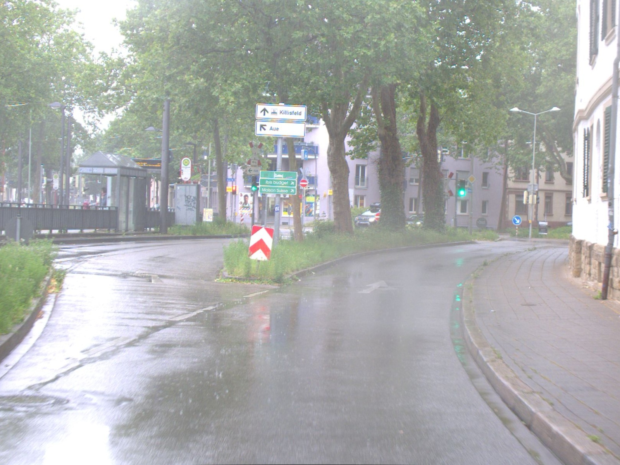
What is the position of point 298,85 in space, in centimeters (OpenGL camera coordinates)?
(-30, 392, -3553)

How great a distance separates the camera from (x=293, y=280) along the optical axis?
29879 millimetres

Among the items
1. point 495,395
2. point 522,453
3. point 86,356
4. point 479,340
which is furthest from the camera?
point 479,340

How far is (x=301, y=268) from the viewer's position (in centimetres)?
3211

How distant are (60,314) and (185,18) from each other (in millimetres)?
26400

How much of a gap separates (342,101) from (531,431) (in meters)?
32.0

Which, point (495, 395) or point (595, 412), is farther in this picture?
point (495, 395)

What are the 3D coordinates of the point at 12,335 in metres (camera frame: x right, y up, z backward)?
(-3.06, -1.05, -13.61)

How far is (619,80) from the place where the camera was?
25.8 m

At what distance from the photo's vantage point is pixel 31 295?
623 inches

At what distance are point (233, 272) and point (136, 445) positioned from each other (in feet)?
76.7

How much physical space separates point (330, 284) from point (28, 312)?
2026 cm

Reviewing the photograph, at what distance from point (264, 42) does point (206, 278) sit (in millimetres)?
8043

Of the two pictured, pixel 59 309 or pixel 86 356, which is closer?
pixel 86 356

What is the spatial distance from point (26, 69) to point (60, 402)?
7173cm

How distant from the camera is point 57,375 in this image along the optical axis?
12.0 metres

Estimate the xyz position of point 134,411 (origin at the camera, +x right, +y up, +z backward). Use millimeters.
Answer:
(-1322, -1338, -9976)

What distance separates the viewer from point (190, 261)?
116 feet

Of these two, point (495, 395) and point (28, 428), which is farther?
point (495, 395)

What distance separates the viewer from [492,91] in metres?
67.6

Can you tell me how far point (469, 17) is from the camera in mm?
46414

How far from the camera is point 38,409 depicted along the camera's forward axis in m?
10.0

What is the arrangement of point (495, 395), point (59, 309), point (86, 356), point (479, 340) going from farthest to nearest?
point (59, 309), point (479, 340), point (86, 356), point (495, 395)
